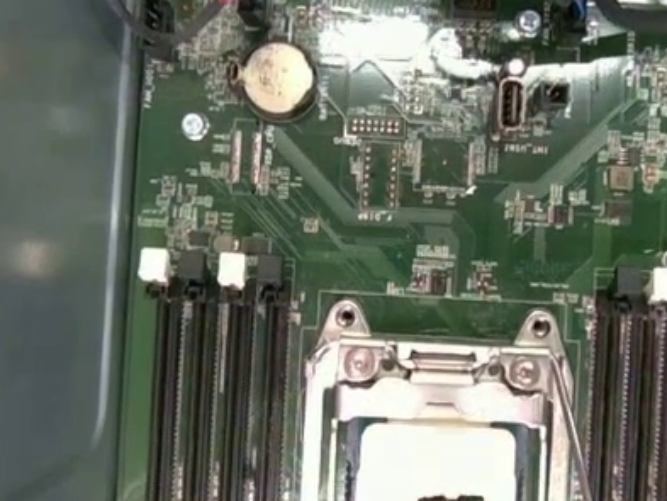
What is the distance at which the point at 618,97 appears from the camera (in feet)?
0.620

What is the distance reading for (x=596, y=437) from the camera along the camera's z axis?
0.607ft

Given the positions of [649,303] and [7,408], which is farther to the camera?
[649,303]

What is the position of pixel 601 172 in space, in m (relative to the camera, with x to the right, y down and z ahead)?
(0.078, -0.023, 0.189)

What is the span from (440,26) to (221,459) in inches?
5.50

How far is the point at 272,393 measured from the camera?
0.638 feet

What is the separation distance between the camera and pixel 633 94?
18.9cm

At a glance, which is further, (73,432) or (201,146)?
(201,146)

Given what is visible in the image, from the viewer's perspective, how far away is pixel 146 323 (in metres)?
0.198

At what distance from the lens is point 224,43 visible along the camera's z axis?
0.200m

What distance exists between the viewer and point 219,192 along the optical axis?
0.199 meters

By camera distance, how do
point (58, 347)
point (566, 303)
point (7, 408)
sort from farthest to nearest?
point (566, 303)
point (58, 347)
point (7, 408)

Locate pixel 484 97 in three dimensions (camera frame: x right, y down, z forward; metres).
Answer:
(0.044, -0.045, 0.193)

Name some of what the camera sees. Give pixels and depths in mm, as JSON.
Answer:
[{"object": "cpu", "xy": [413, 469], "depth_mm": 184}]

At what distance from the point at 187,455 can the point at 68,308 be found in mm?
55

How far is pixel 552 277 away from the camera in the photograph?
19.0 cm

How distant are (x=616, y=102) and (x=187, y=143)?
12.6 centimetres

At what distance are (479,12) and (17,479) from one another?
16.5 centimetres
